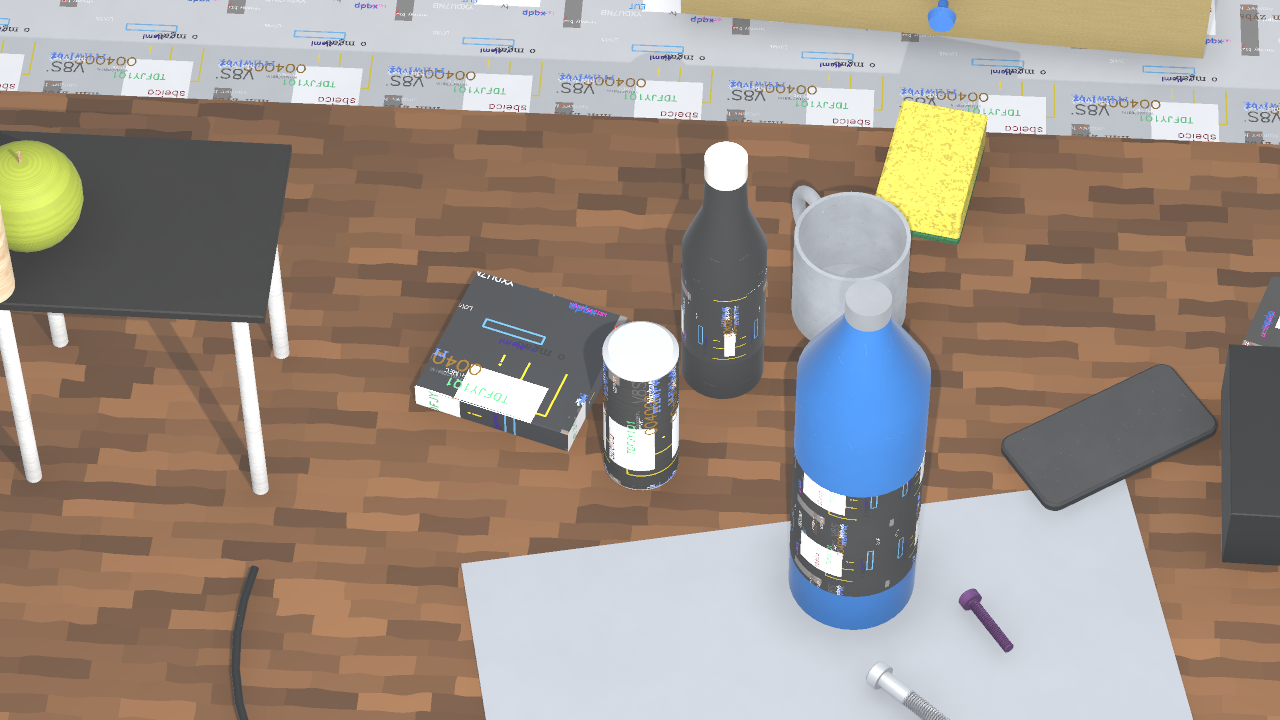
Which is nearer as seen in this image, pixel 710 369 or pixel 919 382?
pixel 919 382

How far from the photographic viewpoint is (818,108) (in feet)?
13.281

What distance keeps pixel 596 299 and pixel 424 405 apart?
158mm

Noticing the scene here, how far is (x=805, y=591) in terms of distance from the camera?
289.6 cm

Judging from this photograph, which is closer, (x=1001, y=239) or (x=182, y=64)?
(x=1001, y=239)

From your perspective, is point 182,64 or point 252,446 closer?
point 252,446

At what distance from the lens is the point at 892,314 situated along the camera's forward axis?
3.044 metres

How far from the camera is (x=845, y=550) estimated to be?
111.53 inches

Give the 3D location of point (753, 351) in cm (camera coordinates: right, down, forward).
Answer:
(8.1, -0.6, 300.4)

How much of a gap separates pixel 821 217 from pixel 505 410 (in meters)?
0.273

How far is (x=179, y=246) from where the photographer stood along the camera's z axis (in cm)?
284.4

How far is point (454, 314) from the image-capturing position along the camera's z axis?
3055 mm

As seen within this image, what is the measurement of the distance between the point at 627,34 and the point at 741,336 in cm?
117.0

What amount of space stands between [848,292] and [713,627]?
32.5 centimetres

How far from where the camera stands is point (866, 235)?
121.13 inches

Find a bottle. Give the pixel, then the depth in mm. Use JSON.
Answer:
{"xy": [858, 465], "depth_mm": 2756}

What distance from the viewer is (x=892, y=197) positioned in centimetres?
310.0

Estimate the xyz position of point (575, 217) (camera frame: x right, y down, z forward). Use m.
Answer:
(-0.048, -0.106, 3.140)
